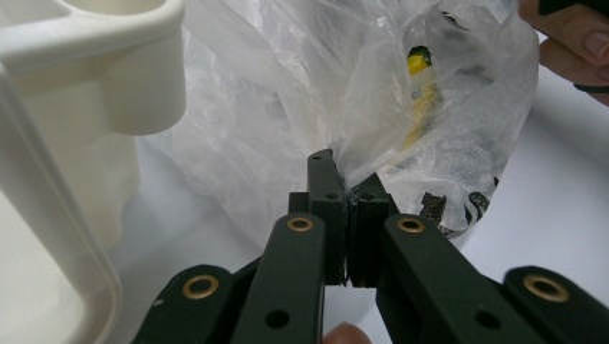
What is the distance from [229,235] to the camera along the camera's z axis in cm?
10.6

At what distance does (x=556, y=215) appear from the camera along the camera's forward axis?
0.16 m

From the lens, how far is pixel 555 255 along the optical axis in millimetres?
142

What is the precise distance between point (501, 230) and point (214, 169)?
13.1 centimetres

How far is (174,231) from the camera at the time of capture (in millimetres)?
110

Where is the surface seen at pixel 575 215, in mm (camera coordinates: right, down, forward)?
(139, 22, 158)

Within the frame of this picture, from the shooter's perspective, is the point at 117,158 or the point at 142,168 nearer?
the point at 117,158

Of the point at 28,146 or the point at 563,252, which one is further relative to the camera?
the point at 563,252

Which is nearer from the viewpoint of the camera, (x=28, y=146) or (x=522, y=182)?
(x=28, y=146)

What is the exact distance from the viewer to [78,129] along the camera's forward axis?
5.5 centimetres

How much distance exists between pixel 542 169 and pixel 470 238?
3.00 inches

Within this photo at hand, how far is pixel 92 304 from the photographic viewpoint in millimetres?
67

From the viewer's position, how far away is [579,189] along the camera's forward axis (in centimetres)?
17.0

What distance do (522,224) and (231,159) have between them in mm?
138

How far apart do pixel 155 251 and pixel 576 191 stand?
0.687ft

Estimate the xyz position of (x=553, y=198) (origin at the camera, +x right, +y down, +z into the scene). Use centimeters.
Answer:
(13.0, 1.4, 16.2)

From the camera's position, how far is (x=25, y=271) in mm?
90
